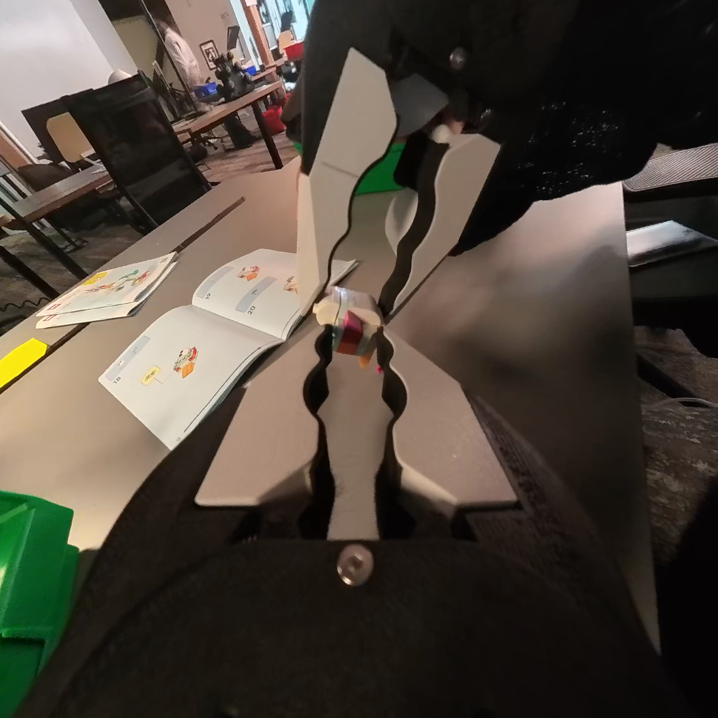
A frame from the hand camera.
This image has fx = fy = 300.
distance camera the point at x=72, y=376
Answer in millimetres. 335 mm
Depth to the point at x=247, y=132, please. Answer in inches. 182.4 in
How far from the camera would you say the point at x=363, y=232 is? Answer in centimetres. 38.0 cm
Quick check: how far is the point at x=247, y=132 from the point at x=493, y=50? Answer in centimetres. 591.3 cm
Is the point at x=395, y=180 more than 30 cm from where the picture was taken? no
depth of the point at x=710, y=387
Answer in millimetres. 813 mm
